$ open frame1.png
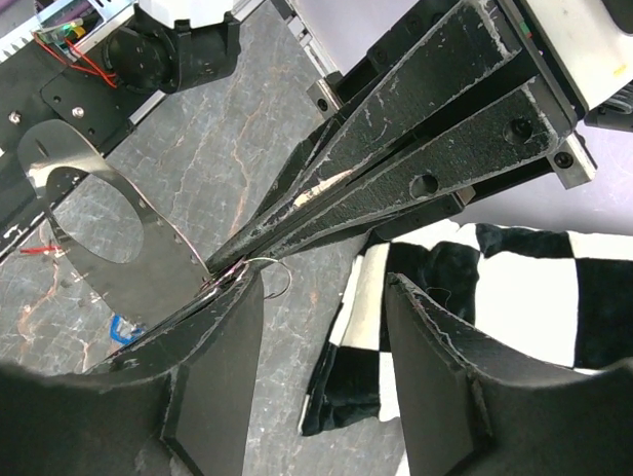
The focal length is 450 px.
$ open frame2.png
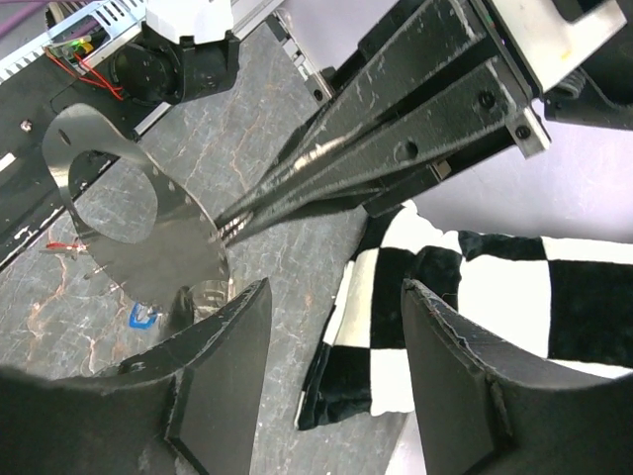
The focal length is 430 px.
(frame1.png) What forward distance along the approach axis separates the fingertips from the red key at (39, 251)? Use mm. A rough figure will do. About 166 millimeters
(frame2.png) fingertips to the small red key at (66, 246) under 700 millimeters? Yes
